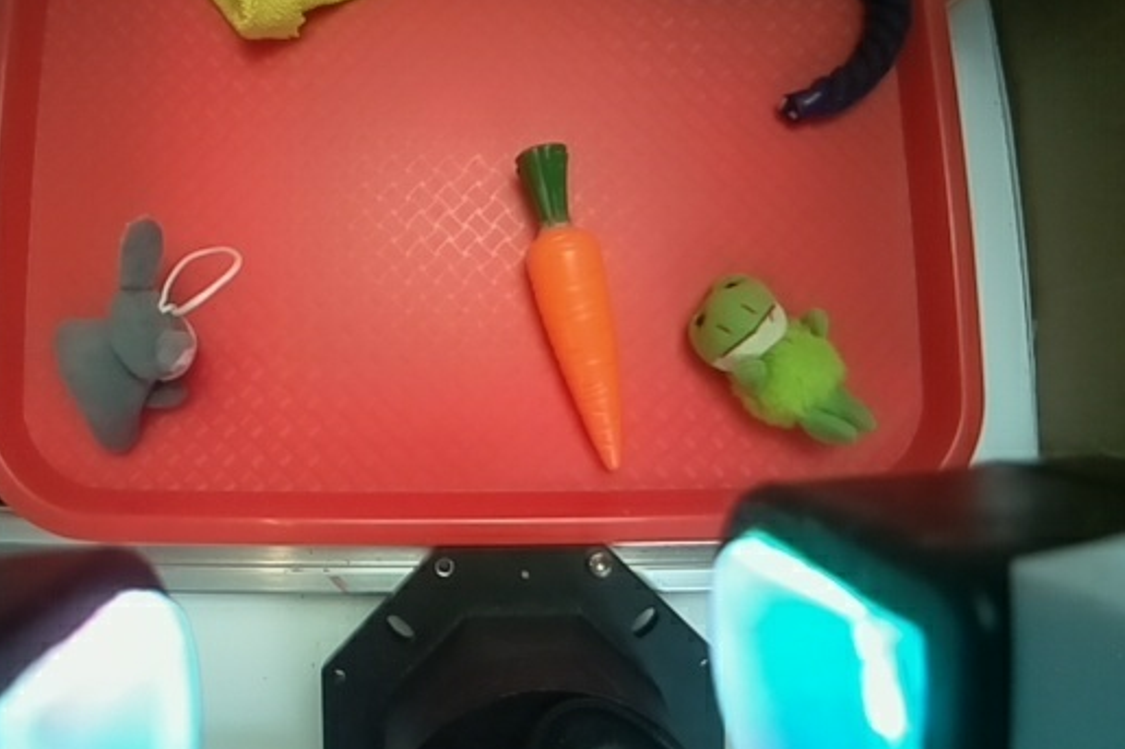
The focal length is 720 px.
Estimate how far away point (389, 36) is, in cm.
30.5
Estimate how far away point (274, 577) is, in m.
0.29
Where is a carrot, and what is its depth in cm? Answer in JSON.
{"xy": [573, 302], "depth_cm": 28.1}
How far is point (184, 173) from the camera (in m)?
0.30
